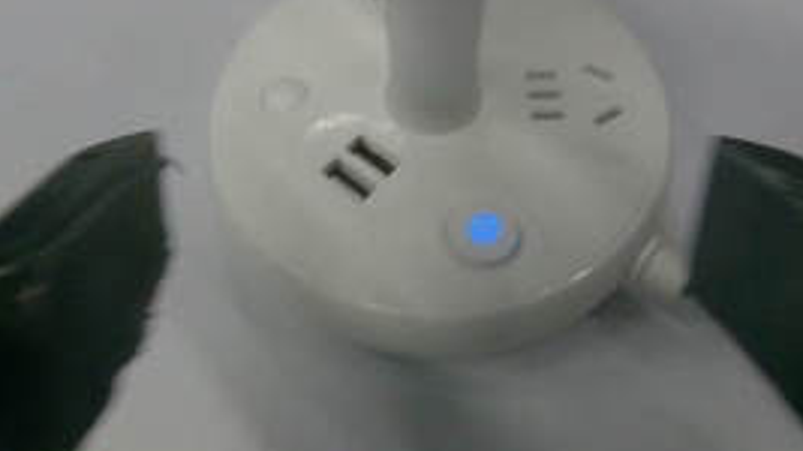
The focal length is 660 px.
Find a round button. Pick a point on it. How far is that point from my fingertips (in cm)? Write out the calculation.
Where the fingertips would meet: at (414, 185), depth ≈ 11.2 cm
Round button: at (482, 227), depth ≈ 14.3 cm
Forward = object depth − fingertip depth = 14.3 − 11.2 = 3.1 cm
Right of the fingertips ≈ 1.7 cm
Down from the fingertips ≈ 1.1 cm
Straight-line distance = √(forward² + right² + down²) = √(3.1² + 1.7² + 1.1²) = 3.7 cm
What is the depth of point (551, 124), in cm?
15.7
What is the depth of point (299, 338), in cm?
16.2
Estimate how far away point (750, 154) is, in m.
0.08
